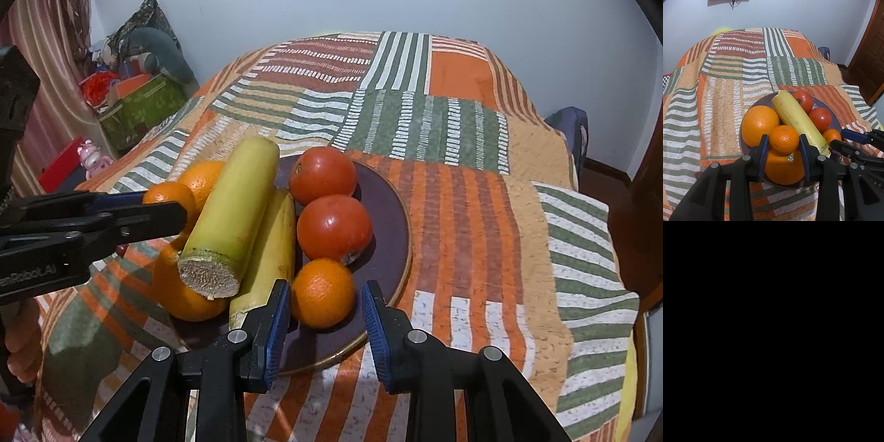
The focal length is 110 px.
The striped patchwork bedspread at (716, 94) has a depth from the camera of 217 mm.
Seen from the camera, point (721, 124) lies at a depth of 187 mm.
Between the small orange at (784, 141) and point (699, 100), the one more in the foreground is the small orange at (784, 141).
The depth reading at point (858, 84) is 1524 mm.
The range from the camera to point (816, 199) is 119 mm.
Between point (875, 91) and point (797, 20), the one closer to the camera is point (797, 20).
